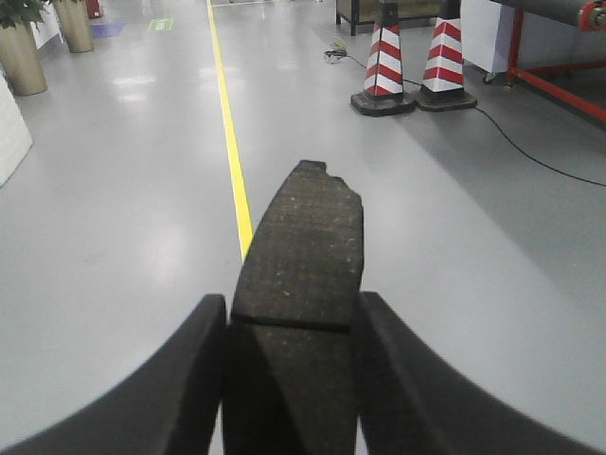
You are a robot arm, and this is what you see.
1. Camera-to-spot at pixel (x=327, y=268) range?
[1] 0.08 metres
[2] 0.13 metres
[2]
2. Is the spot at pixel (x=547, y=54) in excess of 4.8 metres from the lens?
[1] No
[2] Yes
[1]
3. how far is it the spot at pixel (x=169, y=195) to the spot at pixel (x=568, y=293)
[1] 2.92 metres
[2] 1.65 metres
[2]
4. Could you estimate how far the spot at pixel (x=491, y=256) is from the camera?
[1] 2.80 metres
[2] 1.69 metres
[2]
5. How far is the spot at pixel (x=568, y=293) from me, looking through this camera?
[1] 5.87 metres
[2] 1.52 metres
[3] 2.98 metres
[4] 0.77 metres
[2]
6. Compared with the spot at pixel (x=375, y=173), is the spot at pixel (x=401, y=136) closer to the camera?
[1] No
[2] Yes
[1]
